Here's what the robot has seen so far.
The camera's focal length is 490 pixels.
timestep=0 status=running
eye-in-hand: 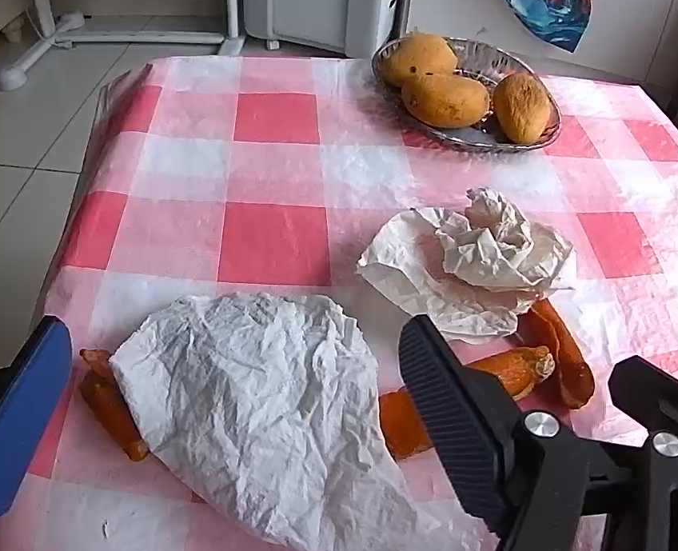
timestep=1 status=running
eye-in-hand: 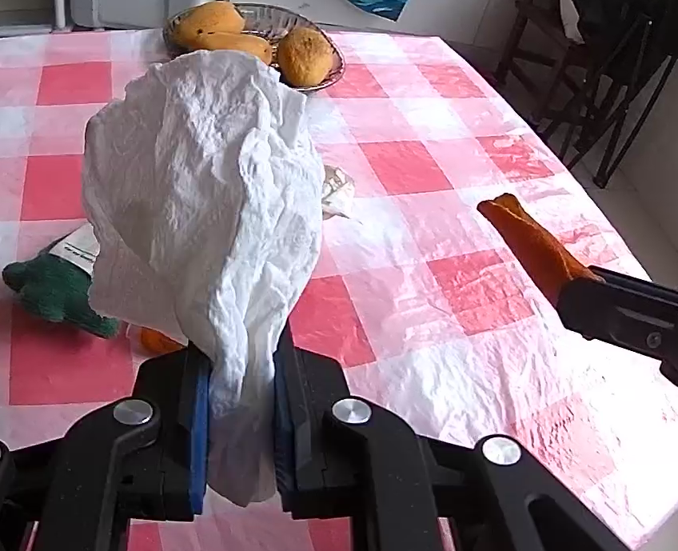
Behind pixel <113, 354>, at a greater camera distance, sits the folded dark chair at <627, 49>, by 76.4 centimeters.
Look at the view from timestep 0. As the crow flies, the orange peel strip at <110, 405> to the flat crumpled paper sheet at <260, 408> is 5.9 centimeters.
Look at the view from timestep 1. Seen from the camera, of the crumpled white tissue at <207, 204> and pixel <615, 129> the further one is pixel <615, 129>.
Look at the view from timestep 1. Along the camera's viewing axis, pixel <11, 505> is 5.9 centimeters out.
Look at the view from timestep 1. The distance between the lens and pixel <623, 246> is 35.2 centimeters.
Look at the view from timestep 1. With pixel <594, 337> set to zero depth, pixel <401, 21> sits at 113.8 centimeters.
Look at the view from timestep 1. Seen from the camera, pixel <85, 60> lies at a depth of 32.4 centimeters.
